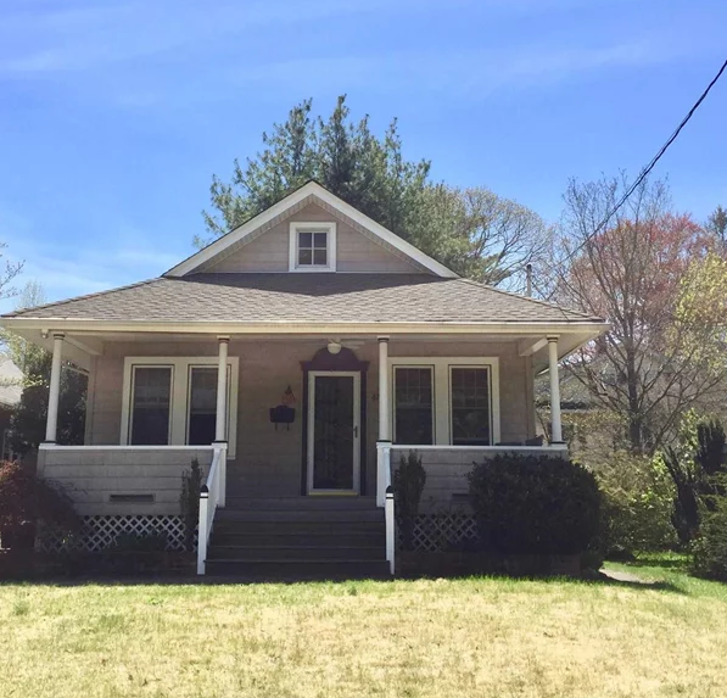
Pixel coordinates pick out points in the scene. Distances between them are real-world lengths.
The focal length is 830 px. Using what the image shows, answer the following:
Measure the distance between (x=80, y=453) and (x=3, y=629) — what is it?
5.23 metres

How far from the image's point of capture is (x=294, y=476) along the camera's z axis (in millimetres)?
14049

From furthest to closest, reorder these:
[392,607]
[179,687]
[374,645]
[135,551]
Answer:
1. [135,551]
2. [392,607]
3. [374,645]
4. [179,687]

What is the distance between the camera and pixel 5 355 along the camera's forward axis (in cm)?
2831

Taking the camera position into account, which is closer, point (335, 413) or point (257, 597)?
point (257, 597)

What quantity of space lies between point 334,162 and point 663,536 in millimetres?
16260

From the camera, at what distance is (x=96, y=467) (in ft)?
40.2

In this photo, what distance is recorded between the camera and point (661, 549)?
610 inches

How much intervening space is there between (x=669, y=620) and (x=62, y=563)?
7.66 m

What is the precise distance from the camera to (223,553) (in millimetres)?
11250

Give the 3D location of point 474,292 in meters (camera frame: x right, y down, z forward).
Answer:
(1.92, -0.97, 14.50)

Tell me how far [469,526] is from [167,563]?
14.4 feet

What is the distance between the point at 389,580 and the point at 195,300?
5867 millimetres

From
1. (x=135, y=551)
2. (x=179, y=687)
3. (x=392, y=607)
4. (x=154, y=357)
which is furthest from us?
(x=154, y=357)

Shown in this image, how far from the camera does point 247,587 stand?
9.40 metres

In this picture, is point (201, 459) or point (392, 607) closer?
point (392, 607)

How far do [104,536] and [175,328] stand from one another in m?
3.23

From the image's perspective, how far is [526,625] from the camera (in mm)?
7434

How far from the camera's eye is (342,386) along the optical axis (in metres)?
14.4

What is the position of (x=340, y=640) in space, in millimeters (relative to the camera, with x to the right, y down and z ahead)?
(-191, 2374, 6844)

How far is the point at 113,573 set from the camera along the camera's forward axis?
36.5ft

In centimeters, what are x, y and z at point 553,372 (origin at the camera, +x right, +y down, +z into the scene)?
(293, 36, 1297)
